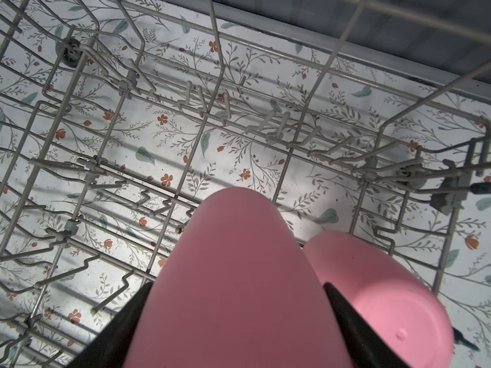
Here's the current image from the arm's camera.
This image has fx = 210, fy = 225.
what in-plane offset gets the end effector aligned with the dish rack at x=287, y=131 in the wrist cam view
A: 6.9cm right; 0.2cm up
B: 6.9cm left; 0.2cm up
A: 6.9cm right; 0.2cm up
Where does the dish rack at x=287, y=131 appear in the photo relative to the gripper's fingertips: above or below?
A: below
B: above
B: above
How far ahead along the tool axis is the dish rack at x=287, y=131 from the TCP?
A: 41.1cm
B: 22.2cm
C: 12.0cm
B: 22.2cm
